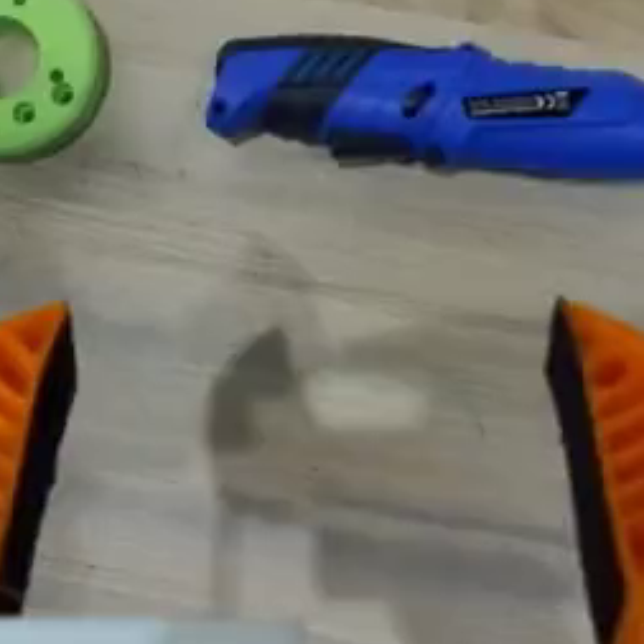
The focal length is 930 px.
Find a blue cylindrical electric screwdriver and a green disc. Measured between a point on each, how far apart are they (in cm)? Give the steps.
Blue cylindrical electric screwdriver: at (383, 100), depth ≈ 38.8 cm
Green disc: at (19, 126), depth ≈ 41.2 cm
Difference across the image ≈ 15.9 cm
Depth difference = 41.2 - 38.8 = 2.4 cm
Distance = √(difference across the image² + depth difference²) = √(15.9² + 2.4²) = 16.1 cm
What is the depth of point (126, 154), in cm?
43.0
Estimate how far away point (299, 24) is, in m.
0.43
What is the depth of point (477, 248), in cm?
41.8
